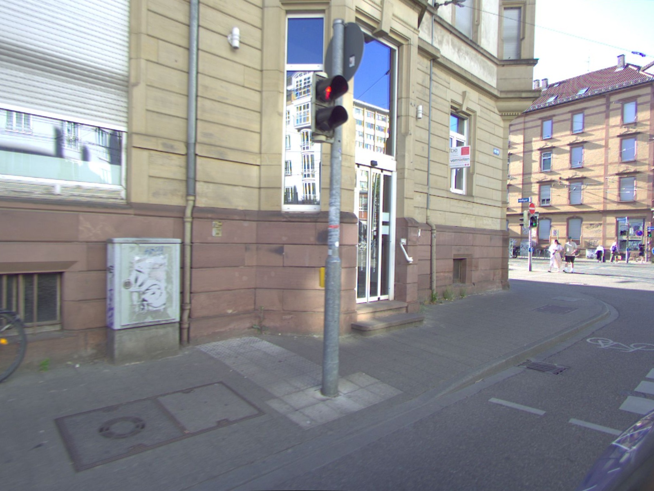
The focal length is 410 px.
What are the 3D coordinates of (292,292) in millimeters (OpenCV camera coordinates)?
(-504, 656, 5932)

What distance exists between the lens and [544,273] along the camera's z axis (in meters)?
19.4

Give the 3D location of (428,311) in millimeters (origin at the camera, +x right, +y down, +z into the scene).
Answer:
(2009, 1260, 8219)

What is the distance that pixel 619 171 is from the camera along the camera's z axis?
4278 centimetres

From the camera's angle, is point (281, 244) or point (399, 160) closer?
point (281, 244)

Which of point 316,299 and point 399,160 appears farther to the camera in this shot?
point 399,160

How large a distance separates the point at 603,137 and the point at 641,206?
7.82 metres

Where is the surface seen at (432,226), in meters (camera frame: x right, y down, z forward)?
(2.37, -0.42, 9.37)

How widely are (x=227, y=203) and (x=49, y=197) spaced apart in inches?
84.3

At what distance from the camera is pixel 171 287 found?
15.4ft

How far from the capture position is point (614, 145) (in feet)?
141

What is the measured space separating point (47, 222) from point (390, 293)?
5280mm

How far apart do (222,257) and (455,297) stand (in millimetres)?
6549

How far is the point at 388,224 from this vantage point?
7.33 m

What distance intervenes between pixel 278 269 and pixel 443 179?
5641mm

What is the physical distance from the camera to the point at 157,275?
15.0ft

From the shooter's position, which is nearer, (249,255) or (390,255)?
(249,255)

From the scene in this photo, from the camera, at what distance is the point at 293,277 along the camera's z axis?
5.93m

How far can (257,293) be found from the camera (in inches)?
233

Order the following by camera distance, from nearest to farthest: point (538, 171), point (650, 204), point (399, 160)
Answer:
point (399, 160)
point (650, 204)
point (538, 171)

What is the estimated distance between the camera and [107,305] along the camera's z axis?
14.7ft

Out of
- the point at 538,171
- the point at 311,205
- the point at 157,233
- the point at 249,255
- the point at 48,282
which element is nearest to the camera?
the point at 48,282

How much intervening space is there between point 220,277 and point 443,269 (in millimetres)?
6095
